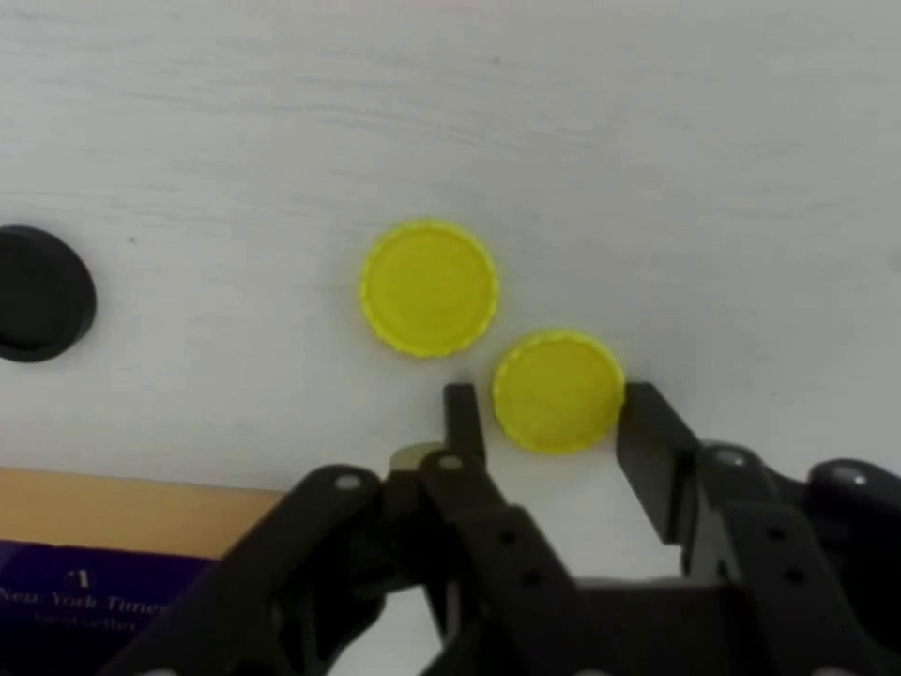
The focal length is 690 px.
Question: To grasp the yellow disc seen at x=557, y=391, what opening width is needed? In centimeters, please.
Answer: 3.1

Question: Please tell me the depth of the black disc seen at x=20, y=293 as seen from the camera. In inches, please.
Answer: 6.3

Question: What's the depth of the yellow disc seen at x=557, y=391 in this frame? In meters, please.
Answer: 0.162

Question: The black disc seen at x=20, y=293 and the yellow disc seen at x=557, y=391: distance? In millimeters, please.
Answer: 127

